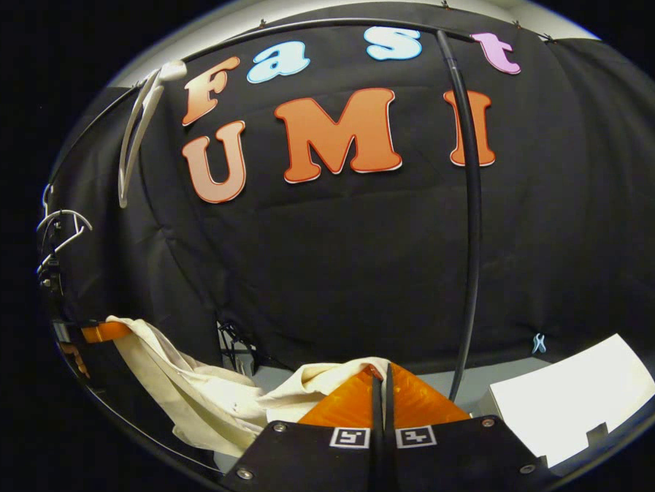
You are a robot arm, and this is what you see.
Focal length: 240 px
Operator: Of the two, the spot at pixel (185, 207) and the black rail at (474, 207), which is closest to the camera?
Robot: the black rail at (474, 207)
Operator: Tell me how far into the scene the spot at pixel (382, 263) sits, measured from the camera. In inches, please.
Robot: about 30.3 inches
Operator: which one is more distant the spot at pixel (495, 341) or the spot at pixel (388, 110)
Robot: the spot at pixel (495, 341)
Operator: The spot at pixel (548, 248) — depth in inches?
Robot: about 23.6 inches
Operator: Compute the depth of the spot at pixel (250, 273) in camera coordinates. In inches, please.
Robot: about 35.6 inches
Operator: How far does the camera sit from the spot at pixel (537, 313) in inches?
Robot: about 27.2 inches
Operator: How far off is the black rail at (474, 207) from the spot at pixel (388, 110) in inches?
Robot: about 21.7 inches
